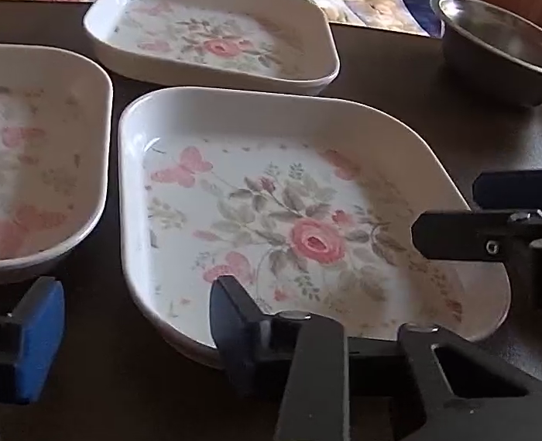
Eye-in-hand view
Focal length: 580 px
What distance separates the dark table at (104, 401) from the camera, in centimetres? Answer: About 16.3 cm
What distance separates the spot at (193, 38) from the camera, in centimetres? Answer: About 34.5 cm
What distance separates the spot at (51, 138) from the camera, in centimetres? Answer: About 23.9 cm
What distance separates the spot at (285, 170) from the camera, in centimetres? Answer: About 23.6 cm
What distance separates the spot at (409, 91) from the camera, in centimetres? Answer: About 36.8 cm
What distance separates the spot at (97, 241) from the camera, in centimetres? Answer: About 20.8 cm
